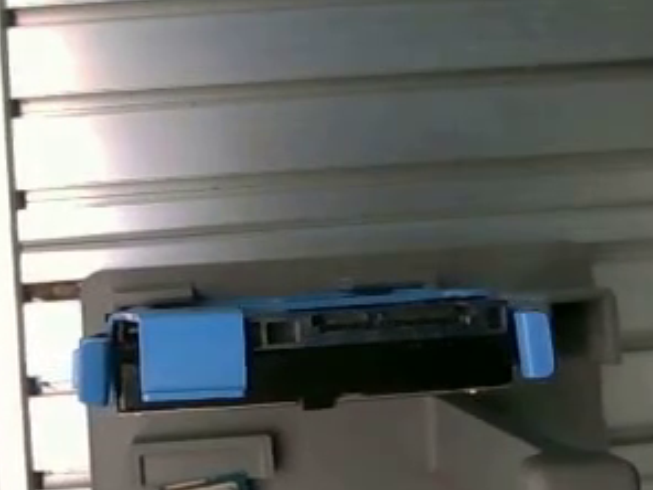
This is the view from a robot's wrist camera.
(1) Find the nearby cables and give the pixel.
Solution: I'd need a view that shows the nearby cables, and this one doesn't.
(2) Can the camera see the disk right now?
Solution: yes
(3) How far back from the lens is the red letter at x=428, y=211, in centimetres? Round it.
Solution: I don't see a red letter.
